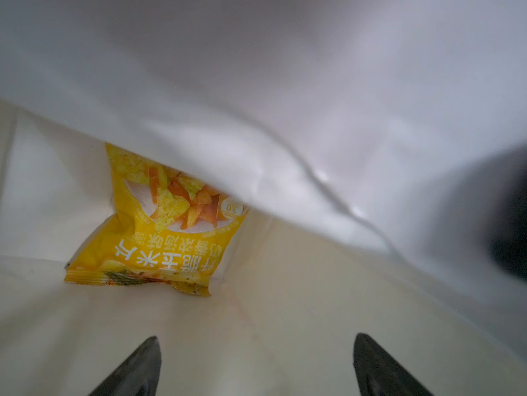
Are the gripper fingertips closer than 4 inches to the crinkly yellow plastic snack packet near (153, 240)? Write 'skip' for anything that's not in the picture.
nope
